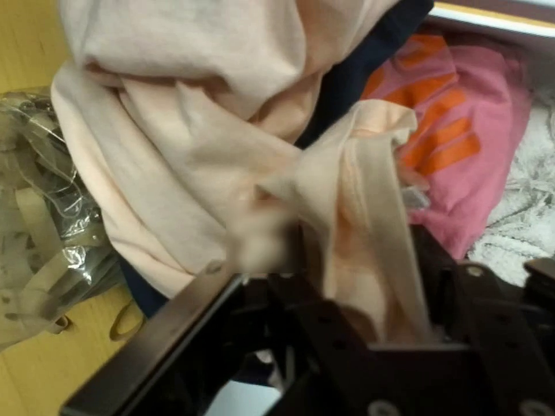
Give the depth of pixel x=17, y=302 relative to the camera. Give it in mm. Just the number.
206
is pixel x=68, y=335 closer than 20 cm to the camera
Nope.
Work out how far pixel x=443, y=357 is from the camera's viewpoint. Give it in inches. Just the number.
3.5
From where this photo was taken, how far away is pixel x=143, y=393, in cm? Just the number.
7.9
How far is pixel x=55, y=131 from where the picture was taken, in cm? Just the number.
22.7
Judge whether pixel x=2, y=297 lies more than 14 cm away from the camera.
Yep.
